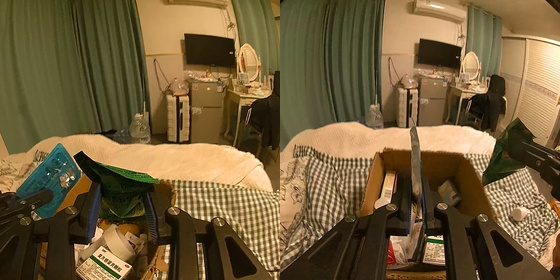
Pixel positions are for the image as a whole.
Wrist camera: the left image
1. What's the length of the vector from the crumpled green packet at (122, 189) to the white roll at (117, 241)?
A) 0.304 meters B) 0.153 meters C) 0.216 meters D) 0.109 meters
C
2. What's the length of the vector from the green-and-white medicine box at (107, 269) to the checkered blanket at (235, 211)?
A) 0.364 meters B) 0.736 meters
A
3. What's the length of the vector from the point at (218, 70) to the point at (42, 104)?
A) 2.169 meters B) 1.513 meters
A
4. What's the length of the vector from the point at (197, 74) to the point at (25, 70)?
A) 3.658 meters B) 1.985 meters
B
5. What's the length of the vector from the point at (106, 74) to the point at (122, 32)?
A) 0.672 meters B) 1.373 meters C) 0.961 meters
A
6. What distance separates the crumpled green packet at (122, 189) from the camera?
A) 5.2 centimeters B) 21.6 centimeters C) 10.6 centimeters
C
